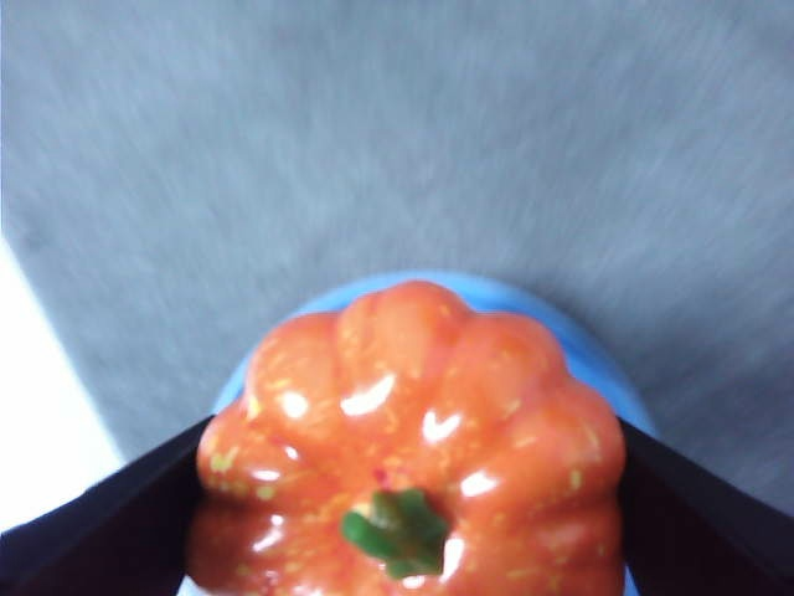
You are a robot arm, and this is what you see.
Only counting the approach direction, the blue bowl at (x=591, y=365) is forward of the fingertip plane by 7.6 centimetres.
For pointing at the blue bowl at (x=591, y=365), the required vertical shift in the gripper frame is down.
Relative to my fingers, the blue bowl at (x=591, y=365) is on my right.
